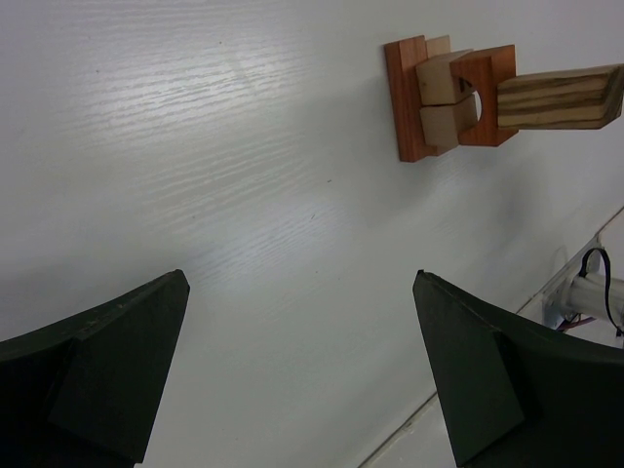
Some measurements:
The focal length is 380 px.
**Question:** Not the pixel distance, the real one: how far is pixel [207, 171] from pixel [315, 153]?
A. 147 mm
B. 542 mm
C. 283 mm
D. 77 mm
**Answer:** D

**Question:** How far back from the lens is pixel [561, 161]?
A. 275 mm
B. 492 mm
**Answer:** B

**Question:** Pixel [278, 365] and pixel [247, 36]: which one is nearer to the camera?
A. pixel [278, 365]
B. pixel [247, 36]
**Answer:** B

